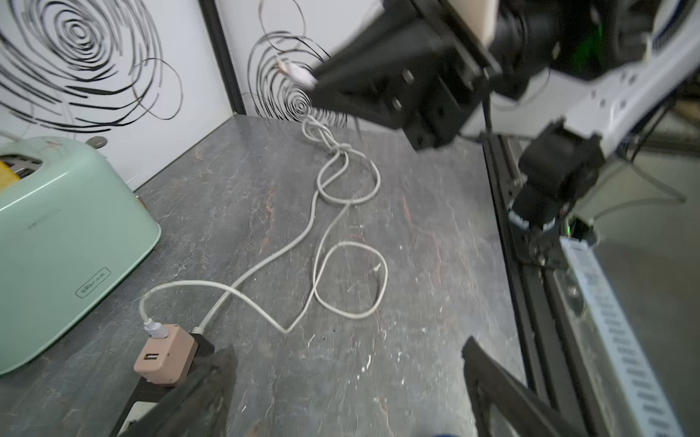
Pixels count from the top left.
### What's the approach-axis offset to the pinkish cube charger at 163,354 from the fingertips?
3.3 inches.

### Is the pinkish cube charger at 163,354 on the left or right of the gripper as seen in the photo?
I'm going with left.

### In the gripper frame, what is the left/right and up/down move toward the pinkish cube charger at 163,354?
Move 6.6 inches left and 4.5 inches down.

